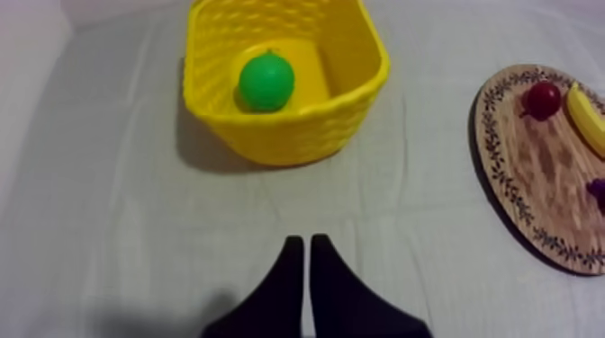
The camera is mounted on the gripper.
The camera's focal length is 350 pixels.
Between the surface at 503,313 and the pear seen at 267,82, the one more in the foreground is the surface at 503,313.
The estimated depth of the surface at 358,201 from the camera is 36.4 centimetres.
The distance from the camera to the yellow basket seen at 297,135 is 30.9 centimetres.
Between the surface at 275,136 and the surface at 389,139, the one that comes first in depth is the surface at 275,136.
